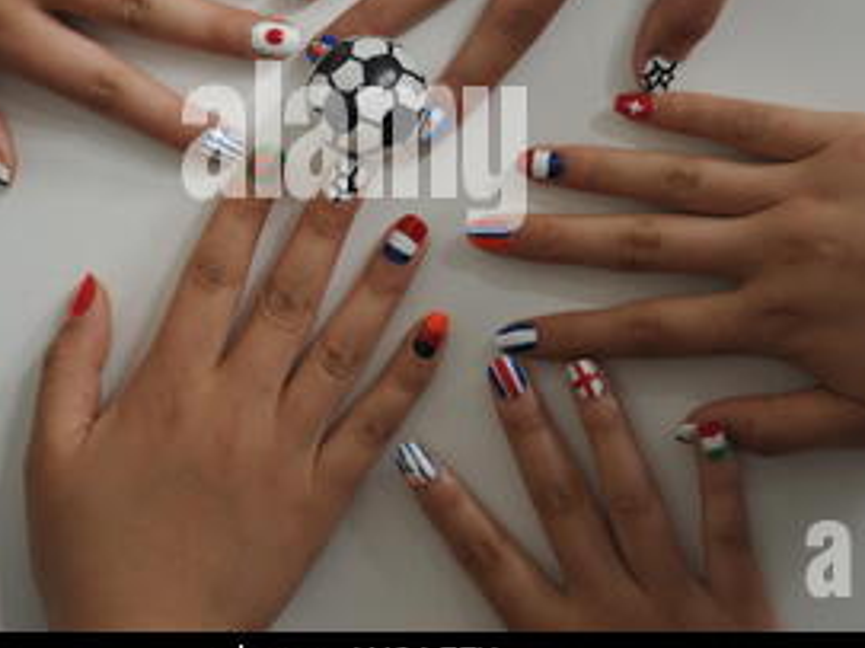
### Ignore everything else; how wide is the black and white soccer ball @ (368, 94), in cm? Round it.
3 centimetres

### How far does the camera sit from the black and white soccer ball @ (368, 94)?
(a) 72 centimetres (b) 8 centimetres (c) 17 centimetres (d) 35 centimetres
d

